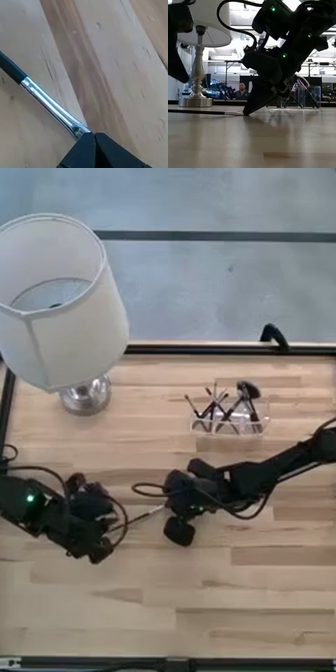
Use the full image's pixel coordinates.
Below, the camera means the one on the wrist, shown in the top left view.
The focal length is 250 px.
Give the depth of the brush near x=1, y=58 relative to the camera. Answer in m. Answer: 0.126 m.
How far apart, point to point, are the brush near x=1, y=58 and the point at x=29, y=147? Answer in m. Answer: 0.047 m.
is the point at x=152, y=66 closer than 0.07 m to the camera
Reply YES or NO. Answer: NO.
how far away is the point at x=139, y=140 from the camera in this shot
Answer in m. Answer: 0.109 m.
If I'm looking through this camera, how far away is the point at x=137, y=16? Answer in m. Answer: 0.131 m.
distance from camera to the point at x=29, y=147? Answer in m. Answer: 0.114 m.
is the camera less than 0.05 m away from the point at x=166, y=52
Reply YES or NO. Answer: NO.
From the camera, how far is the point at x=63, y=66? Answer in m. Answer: 0.126 m.
